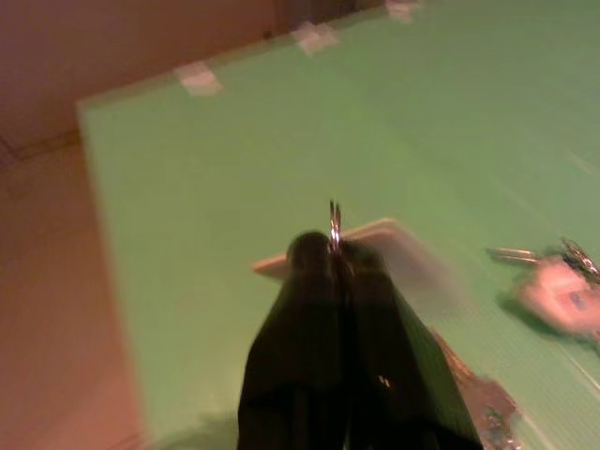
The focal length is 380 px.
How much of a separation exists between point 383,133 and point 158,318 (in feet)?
0.696

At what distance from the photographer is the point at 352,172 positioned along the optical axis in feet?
0.920

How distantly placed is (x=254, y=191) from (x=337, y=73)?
166mm

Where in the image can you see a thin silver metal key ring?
(334, 217)

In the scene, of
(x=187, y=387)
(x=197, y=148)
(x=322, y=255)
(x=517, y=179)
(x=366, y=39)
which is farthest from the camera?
(x=366, y=39)

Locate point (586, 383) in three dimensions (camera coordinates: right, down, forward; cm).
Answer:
(13.3, 7.4, 17.7)

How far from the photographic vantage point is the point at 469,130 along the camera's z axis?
0.966ft

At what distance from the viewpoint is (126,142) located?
13.19 inches

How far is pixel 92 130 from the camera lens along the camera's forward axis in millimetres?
351

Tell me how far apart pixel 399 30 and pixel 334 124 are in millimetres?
172

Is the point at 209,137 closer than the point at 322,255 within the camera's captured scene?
No

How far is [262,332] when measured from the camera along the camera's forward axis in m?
0.068

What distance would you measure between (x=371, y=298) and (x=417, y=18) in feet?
1.448

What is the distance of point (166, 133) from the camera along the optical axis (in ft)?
1.101

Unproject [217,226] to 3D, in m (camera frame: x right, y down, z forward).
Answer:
(-0.057, 0.001, 0.262)

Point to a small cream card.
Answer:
[376, 240]

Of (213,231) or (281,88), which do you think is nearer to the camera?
(213,231)

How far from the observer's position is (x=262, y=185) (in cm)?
28.2

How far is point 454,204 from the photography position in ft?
0.819
